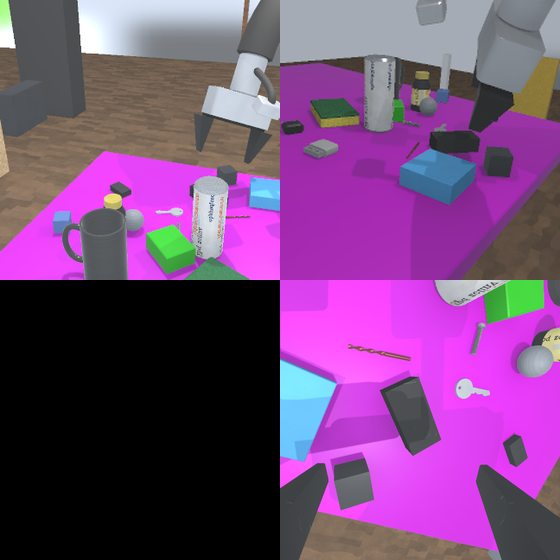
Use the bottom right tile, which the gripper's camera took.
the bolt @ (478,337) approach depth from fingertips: 5.4 inches
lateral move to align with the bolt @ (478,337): right by 3.4 inches
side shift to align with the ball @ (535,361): right by 6.2 inches
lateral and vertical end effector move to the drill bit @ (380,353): left by 0.9 inches, then up by 2.6 inches
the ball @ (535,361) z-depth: 9.1 inches
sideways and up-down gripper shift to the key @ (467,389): right by 3.2 inches, then up by 0.8 inches
